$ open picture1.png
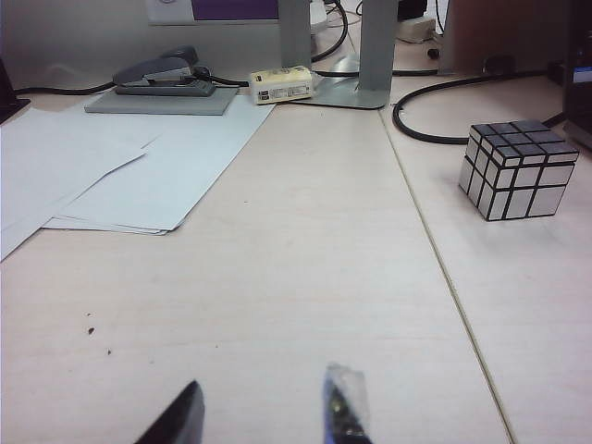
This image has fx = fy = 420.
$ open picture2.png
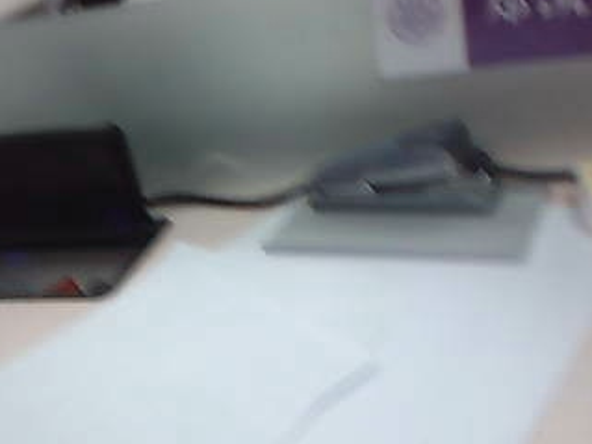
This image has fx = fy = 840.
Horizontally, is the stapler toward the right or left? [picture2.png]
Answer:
right
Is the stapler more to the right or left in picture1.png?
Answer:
left
